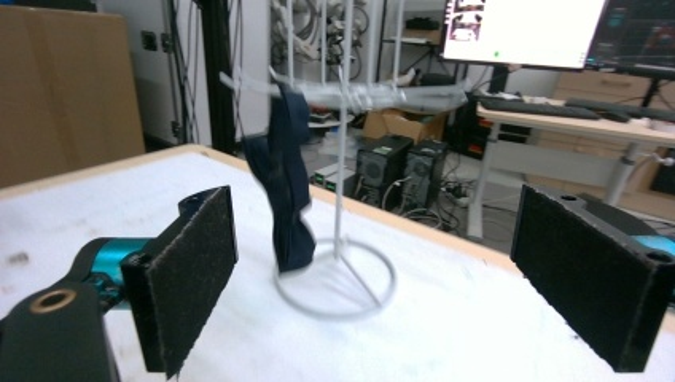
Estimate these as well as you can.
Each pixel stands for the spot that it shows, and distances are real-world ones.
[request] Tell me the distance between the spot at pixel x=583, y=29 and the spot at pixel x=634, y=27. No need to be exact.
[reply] 0.2 m.
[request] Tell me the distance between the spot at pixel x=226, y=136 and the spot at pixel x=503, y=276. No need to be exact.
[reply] 1.4 m.
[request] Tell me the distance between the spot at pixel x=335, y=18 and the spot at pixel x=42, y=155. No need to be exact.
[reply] 2.6 m.
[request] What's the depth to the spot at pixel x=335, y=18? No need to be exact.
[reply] 3.3 m.
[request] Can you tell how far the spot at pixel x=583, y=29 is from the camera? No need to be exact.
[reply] 1.4 m.
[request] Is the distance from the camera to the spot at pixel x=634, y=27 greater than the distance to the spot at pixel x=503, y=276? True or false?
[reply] True.
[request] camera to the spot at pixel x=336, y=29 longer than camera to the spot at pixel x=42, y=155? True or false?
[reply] True.
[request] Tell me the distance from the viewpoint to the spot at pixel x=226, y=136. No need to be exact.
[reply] 1.5 m.
